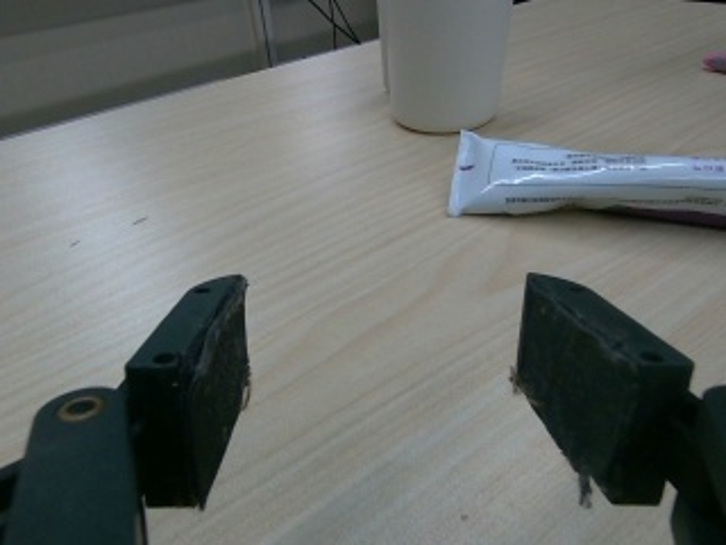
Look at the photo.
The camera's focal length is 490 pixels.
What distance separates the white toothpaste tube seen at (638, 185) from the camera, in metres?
Around 0.203 m.
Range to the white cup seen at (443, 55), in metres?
It's 0.277 m away.
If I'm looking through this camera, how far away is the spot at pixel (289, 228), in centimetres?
I'd estimate 23.4 cm.
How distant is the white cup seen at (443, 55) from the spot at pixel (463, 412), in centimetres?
Approximately 20.8 cm.
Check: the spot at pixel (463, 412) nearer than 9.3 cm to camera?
no
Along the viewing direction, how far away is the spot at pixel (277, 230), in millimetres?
Around 232 mm.
